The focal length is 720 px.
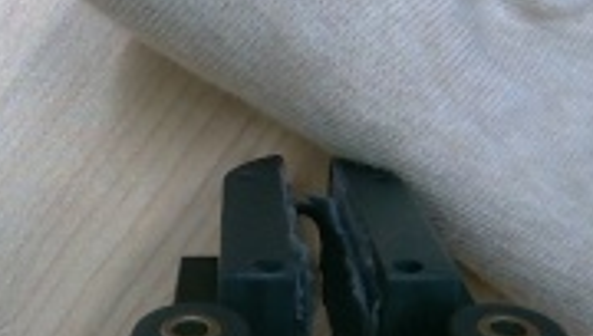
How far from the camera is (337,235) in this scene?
0.294ft

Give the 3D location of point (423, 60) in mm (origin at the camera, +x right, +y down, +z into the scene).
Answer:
(17, -14, 100)

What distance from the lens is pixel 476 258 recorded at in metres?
0.096

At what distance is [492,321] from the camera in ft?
0.239

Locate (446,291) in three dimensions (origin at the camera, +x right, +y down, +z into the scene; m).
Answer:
(0.016, 0.013, 0.075)

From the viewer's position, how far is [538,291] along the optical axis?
9.8 centimetres

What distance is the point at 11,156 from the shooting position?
0.107 m

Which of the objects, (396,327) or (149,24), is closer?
(396,327)

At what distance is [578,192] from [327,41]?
43mm

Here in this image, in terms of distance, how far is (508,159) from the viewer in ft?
0.340

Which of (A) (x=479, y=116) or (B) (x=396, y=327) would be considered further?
(A) (x=479, y=116)

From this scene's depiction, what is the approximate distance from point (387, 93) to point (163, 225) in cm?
3.9

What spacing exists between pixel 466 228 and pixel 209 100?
46mm

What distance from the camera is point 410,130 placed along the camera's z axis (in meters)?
0.095

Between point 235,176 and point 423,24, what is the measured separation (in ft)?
0.108

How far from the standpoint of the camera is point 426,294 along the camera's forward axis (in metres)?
0.075

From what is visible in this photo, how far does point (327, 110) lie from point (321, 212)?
0.54 inches

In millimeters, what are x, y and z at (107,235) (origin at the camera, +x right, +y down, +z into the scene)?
(-29, 10, 107)

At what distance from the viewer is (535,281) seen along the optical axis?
10.0 cm

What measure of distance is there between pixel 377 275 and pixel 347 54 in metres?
0.033

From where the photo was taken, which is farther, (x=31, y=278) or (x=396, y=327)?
(x=31, y=278)
